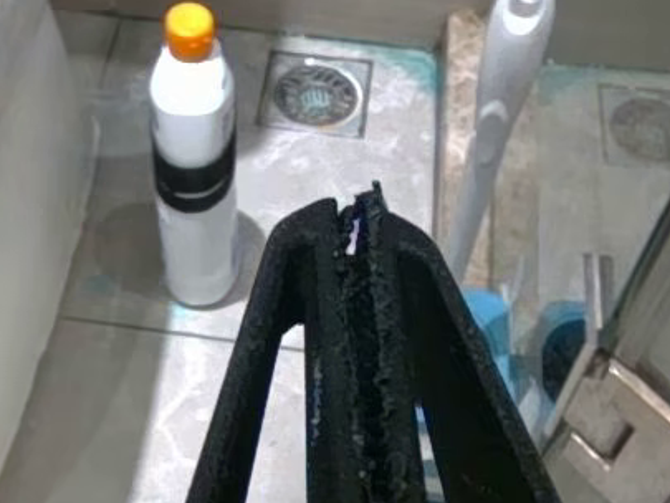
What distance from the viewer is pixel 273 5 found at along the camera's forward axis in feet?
3.343

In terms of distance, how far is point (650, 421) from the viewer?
0.465m

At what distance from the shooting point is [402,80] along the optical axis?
1023mm

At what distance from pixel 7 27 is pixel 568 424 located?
33.6 cm

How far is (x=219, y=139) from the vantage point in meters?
0.728

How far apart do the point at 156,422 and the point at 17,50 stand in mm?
363

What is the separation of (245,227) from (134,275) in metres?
0.103

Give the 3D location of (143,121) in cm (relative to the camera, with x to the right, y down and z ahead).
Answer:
(-18.3, -12.1, 97.7)

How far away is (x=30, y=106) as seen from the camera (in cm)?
70.4

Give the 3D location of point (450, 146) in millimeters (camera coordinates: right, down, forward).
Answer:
(92, -90, 920)

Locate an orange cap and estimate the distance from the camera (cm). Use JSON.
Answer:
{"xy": [191, 30], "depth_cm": 67.5}

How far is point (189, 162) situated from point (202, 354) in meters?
0.184

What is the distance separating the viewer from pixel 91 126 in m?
0.958

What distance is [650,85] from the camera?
450 millimetres

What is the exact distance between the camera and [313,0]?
1.008 m
